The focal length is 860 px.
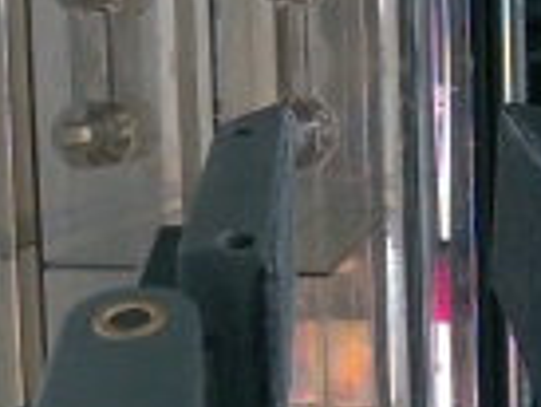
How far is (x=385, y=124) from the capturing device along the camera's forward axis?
0.117m

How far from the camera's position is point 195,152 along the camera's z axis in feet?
0.426

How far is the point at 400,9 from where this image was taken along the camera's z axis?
113 millimetres

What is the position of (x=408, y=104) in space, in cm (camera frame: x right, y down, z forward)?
(1.9, -1.3, 11.5)

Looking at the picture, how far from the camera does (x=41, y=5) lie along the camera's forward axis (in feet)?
0.472

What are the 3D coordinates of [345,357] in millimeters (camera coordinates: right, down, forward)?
(11, 21, 124)

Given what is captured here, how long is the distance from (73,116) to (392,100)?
0.190 feet

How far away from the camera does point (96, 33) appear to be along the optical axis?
0.467 ft

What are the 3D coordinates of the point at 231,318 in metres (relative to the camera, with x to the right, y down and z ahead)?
(-0.003, 0.010, 0.076)

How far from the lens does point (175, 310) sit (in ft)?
0.231

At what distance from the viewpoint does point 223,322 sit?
0.076 m

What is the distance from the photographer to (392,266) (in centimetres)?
11.9

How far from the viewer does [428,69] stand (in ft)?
0.377
